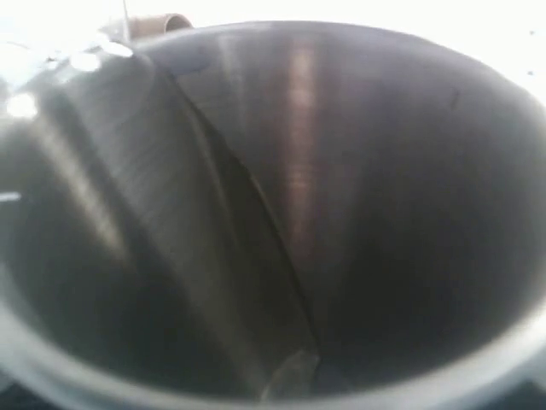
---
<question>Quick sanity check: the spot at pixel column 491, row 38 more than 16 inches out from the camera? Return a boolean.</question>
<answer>true</answer>
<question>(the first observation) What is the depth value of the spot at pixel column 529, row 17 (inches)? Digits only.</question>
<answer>23.1</answer>
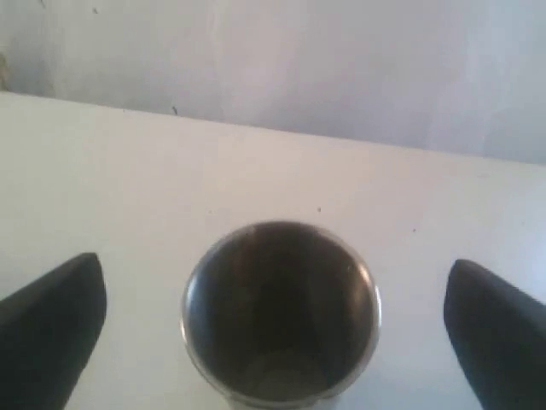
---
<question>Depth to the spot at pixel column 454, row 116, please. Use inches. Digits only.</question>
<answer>18.2</answer>
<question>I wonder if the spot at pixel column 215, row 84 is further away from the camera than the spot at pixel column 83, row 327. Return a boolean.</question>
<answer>true</answer>
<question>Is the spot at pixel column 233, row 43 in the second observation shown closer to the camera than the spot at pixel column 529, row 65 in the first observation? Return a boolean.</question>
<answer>true</answer>
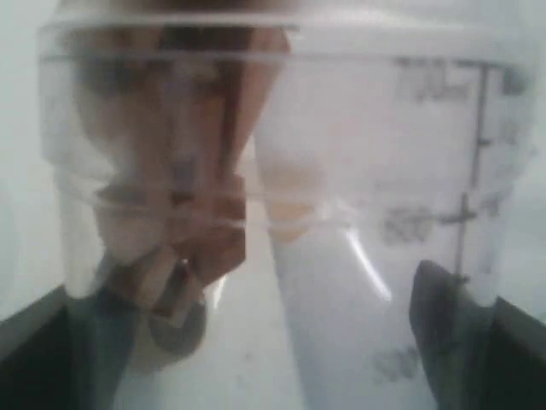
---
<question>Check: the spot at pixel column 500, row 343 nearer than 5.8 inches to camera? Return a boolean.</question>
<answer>true</answer>
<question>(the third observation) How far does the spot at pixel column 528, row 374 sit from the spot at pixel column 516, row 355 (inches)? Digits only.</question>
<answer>0.2</answer>
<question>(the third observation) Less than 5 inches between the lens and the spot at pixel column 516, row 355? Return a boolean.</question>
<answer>true</answer>
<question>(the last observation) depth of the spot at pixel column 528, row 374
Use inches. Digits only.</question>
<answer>2.6</answer>
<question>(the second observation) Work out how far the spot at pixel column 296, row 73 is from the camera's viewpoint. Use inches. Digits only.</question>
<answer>18.8</answer>
